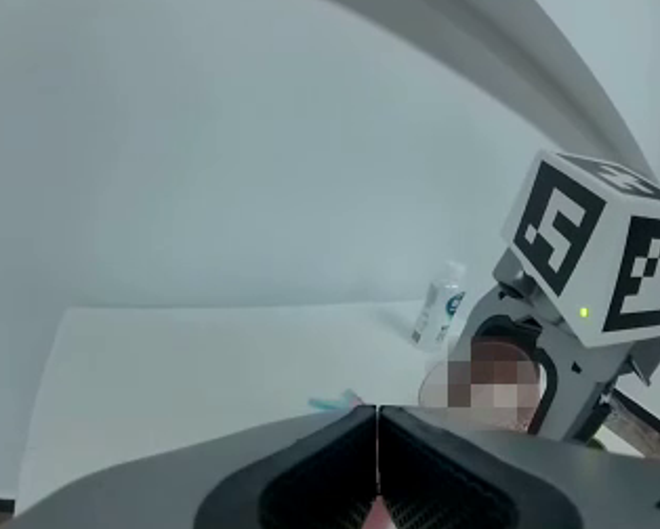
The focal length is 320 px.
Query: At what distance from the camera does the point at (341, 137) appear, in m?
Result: Looking through the camera, the point at (341, 137) is about 0.568 meters away.
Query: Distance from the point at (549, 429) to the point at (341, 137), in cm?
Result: In the real scene, the point at (341, 137) and the point at (549, 429) are separated by 55.2 centimeters, point to point.
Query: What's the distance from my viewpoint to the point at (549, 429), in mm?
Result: Measured from the camera, the point at (549, 429) is 143 millimeters away.
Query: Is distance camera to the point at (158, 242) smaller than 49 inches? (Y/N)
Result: Y
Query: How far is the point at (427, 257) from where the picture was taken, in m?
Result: In this image, the depth of the point at (427, 257) is roughly 0.790 meters.
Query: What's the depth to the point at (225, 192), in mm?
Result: The distance from the camera to the point at (225, 192) is 528 millimeters.
